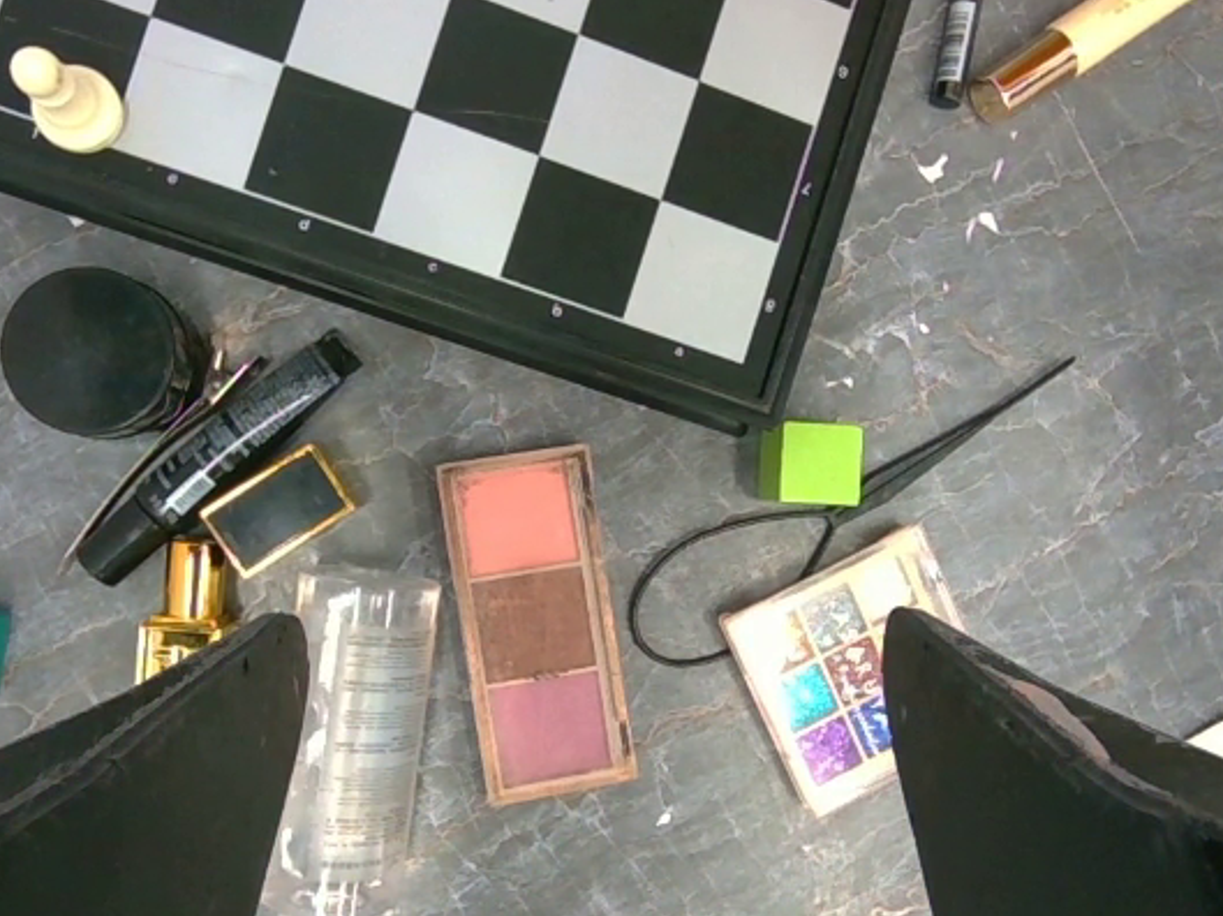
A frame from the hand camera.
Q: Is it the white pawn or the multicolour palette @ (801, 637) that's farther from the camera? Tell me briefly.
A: the multicolour palette
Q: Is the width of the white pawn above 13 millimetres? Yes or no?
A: Yes.
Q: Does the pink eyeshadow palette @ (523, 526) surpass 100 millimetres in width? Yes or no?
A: No.
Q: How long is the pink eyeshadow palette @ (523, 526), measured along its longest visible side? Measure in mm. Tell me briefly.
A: Probably 106 millimetres.
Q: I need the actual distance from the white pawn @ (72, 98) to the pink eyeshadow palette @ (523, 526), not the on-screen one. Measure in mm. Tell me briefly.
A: Approximately 163 millimetres.
